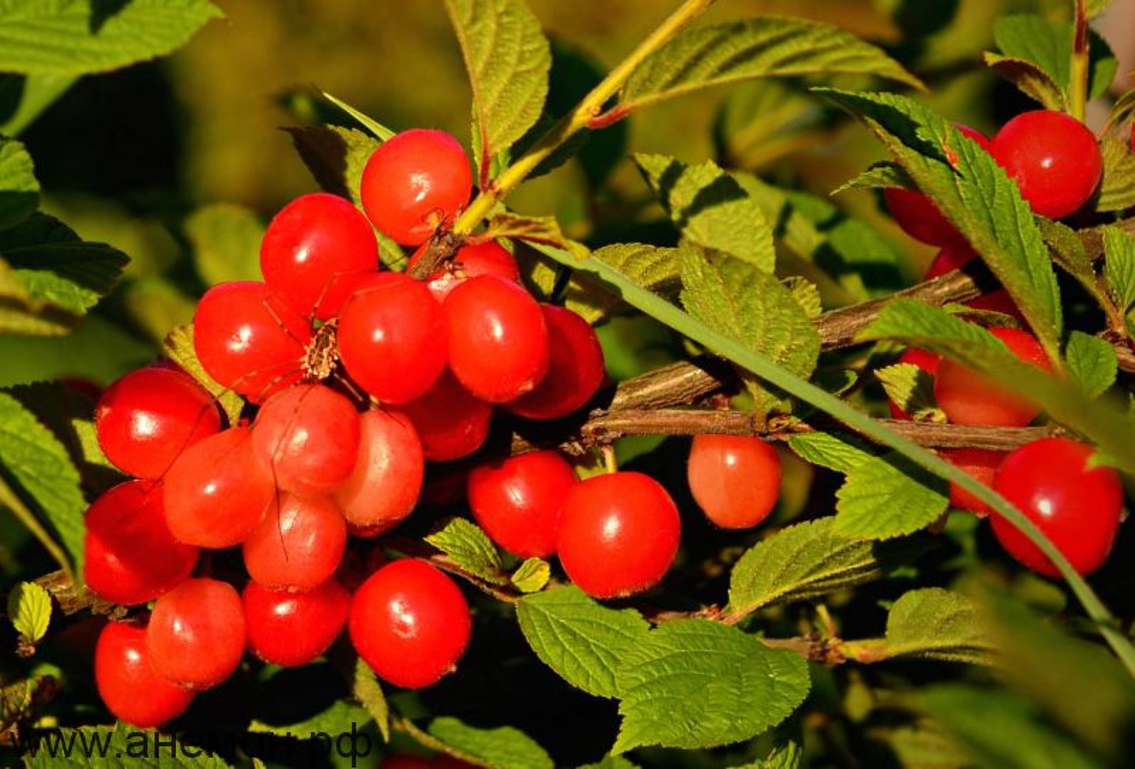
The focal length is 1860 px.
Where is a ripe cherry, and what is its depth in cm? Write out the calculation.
Position in the image: (1059, 504)
Endpoints: (1025, 446), (1097, 568)
Apparent span = √((1097 - 1025)² + (568 - 446)²) = 142 px
True span ≈ 1.4 cm
Depth = focal length × true span / apparent span = 1860 × 1.4 / 142 = 18.3 cm
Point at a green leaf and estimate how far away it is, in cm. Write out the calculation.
Position in the image: (752, 58)
Endpoints: (636, 70), (917, 78)
Apparent span = √((917 - 636)² + (78 - 70)²) = 281 px
True span ≈ 2.7 cm
Depth = focal length × true span / apparent span = 1860 × 2.7 / 281 = 17.9 cm
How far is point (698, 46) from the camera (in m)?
0.180
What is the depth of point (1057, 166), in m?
0.207
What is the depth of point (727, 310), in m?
0.192
